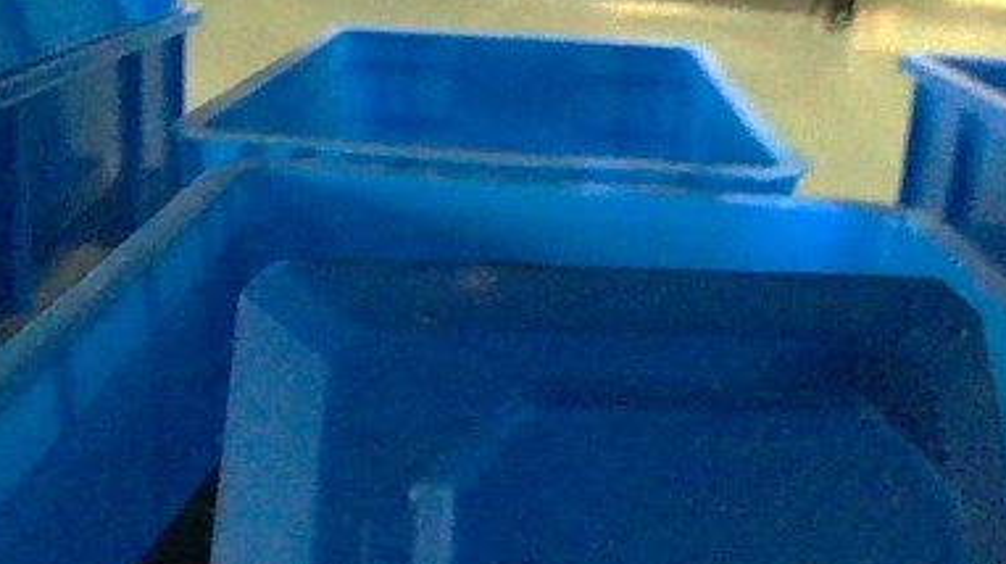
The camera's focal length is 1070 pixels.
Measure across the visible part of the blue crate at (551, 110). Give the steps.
True size: about 32.1 cm
Opposite edges: (212, 100), (763, 117)
Apparent size = sqrt((763 - 212)^2 + (117 - 100)^2) = 551 px
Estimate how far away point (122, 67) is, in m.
0.795
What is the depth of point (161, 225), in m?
0.413
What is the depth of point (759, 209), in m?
0.486
